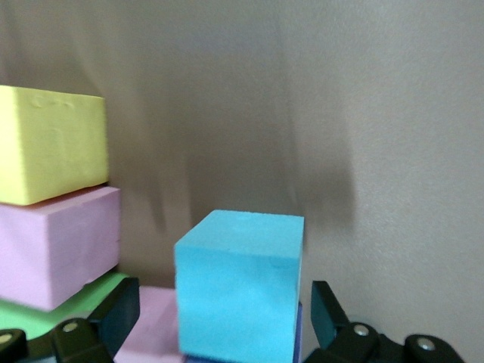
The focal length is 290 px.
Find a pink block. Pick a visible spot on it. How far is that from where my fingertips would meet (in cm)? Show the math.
Where the fingertips would meet: at (225, 295), depth ≈ 16.4 cm
Pink block: at (59, 242), depth ≈ 16.1 cm
Ahead = object depth - fingertip depth = 16.1 - 16.4 = -0.3 cm
Right of the fingertips ≈ -9.2 cm
Down from the fingertips ≈ -3.0 cm
Distance = sqrt(ahead^2 + right^2 + down^2) = sqrt((-0.3)^2 + (-9.2)^2 + (-3.0)^2) = 9.7 cm
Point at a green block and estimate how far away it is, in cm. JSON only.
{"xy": [35, 321], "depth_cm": 17.1}
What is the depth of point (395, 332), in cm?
18.3
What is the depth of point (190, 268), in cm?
13.6
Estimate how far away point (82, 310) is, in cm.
18.8
